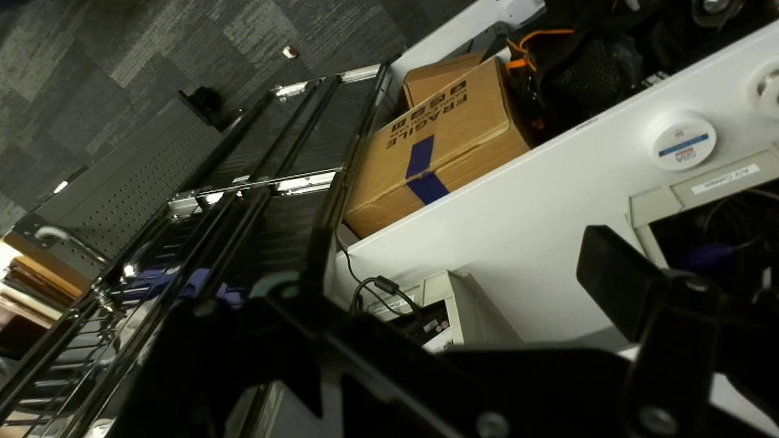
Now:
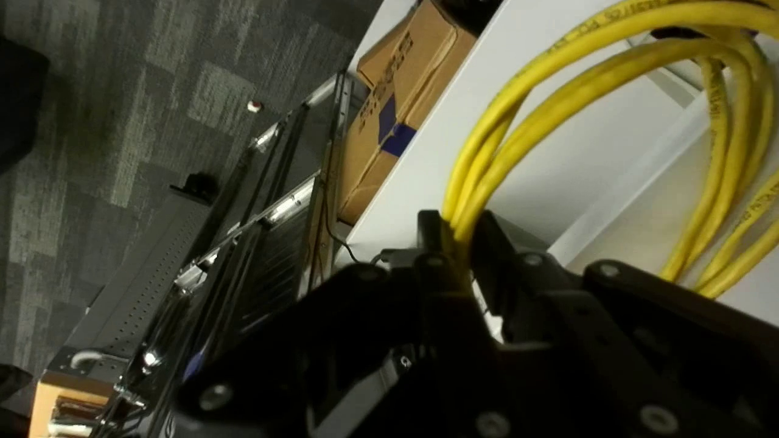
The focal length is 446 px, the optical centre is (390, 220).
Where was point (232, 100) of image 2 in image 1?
[271, 37]
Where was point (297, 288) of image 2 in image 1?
[293, 275]
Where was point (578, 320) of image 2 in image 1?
on the gripper
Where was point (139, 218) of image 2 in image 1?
[132, 103]
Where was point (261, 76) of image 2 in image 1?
[308, 28]
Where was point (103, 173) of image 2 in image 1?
[115, 46]
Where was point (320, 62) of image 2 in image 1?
[367, 42]
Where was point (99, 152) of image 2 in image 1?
[119, 26]
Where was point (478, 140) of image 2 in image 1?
moved
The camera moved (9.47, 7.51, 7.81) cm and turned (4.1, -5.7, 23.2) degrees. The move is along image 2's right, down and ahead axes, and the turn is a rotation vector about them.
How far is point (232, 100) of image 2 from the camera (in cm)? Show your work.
In image 1: (271, 37)
Lens distortion: small
Corrected for the turn = (271, 37) rotated by (-4.1, 5.7, -23.2) degrees = (266, 126)
Shift in x = 266 - 232 = 34 px
Pixels from centre = 266 - 390 = -124 px
Depth = (focal length * move right - pixels from centre * move ahead) / shift = (446 * 9.47 - (-124) * 7.81) / 34 = (4223.62 - (-968.44)) / 34 = 5192.06 / 34 = 152.7 cm
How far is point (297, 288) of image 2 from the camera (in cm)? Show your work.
In image 1: (293, 275)
Lens distortion: small
Corrected for the turn = (293, 275) rotated by (-4.1, 5.7, -23.2) degrees = (372, 331)
Shift in x = 372 - 297 = 75 px
Pixels from centre = 372 - 390 = -18 px
Depth = (focal length * move right - pixels from centre * move ahead) / shift = (446 * 9.47 - (-18) * 7.81) / 75 = (4223.62 - (-140.58)) / 75 = 4364.2 / 75 = 58.2 cm
